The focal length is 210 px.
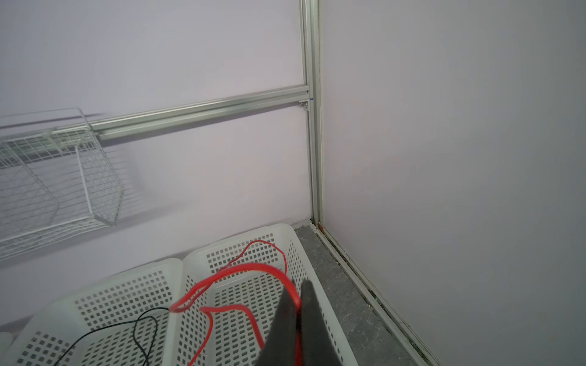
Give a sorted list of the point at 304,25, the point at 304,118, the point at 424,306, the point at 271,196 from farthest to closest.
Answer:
the point at 271,196 > the point at 304,118 > the point at 304,25 > the point at 424,306

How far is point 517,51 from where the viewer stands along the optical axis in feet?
0.68

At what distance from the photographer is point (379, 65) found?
356 mm

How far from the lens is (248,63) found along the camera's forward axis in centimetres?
45.2

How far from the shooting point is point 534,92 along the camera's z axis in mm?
206

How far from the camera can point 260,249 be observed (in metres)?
0.52

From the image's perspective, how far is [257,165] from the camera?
22.18 inches

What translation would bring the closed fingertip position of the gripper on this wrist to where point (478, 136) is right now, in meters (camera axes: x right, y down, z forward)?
(0.230, -0.097, 0.163)

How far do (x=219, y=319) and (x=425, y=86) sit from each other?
0.56m

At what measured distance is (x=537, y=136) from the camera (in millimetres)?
212

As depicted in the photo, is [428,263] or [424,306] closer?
[428,263]

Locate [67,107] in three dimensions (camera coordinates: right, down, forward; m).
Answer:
(-0.395, -0.110, 0.354)

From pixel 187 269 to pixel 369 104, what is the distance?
499 mm

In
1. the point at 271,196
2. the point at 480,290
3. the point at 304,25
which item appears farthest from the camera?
the point at 271,196

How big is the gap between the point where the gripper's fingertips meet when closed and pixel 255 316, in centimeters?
43.1

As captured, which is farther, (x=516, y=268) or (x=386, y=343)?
(x=386, y=343)

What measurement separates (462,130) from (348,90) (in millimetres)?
231

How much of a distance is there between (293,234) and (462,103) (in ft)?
1.27

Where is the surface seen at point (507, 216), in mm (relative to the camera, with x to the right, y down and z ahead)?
(258, 47, 251)

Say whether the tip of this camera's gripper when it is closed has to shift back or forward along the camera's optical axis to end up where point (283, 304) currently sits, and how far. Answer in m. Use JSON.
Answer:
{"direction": "back", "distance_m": 0.019}

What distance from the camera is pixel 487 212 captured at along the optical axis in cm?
26.9

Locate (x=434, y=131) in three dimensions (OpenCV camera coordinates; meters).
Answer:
(0.204, -0.061, 0.303)

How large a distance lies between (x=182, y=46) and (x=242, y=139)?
0.21 metres

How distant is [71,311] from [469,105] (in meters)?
0.76

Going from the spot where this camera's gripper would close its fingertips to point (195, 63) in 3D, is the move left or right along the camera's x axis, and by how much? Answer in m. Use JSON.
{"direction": "left", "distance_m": 0.200}

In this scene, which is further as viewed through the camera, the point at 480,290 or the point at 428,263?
the point at 428,263

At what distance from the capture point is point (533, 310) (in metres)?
0.25
